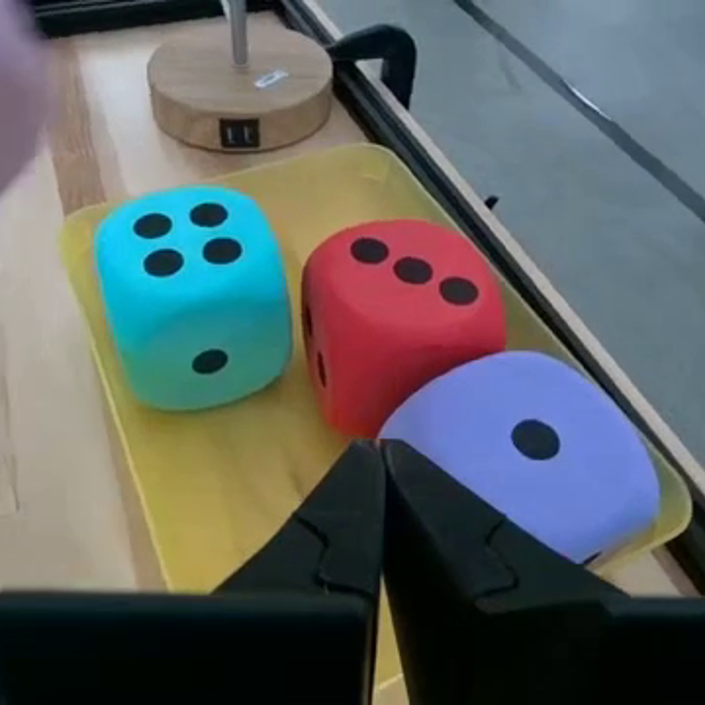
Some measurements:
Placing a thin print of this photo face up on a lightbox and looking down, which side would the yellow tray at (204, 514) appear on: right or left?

left

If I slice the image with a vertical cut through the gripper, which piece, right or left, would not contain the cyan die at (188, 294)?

right

